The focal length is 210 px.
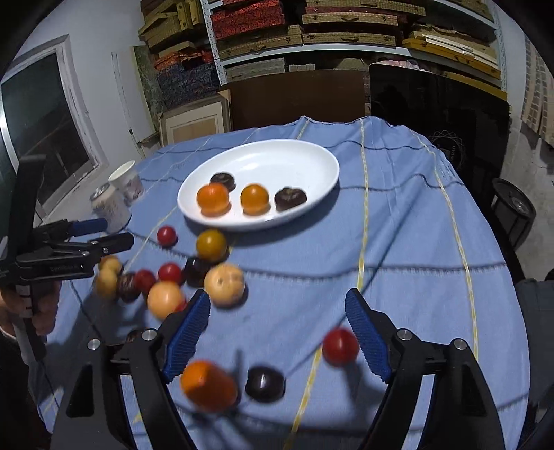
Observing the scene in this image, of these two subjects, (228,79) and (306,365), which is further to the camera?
(228,79)

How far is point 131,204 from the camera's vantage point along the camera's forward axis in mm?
393

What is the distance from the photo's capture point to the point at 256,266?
0.233m

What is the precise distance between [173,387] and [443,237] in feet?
1.107

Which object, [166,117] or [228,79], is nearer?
[228,79]

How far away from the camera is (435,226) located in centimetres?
21.9

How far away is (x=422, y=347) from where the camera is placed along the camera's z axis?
5.9 cm

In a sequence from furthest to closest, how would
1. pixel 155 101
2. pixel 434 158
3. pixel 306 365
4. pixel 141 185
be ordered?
pixel 155 101, pixel 141 185, pixel 434 158, pixel 306 365

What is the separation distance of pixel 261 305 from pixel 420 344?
0.156m

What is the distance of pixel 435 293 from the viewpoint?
165mm

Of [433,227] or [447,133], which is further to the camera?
[447,133]

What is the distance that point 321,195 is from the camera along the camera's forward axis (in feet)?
0.806

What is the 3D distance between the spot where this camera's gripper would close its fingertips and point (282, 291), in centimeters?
7.8

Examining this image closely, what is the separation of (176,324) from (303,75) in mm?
1313

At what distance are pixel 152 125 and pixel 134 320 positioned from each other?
169.4cm

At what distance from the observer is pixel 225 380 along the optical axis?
0.403ft

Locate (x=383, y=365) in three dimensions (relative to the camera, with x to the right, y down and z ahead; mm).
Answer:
(38, 47, 61)

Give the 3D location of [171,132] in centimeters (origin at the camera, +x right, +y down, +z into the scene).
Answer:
(-80.2, -78.1, 131.9)

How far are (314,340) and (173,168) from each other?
52.3 cm

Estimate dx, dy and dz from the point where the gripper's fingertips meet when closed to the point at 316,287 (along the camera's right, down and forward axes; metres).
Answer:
(0.036, 0.013, 0.070)

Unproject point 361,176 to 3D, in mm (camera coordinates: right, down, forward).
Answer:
(138, -98, 325)

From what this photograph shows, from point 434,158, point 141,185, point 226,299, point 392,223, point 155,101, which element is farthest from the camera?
point 155,101

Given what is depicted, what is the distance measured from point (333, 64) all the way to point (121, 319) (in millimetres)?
1445

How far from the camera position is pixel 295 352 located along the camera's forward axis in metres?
0.157

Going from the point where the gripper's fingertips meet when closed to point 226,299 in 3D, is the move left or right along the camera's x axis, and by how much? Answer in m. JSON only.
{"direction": "left", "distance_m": 0.049}

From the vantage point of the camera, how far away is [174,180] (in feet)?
1.412

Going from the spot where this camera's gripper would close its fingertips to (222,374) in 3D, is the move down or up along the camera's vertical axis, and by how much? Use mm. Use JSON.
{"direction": "down", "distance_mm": 63}
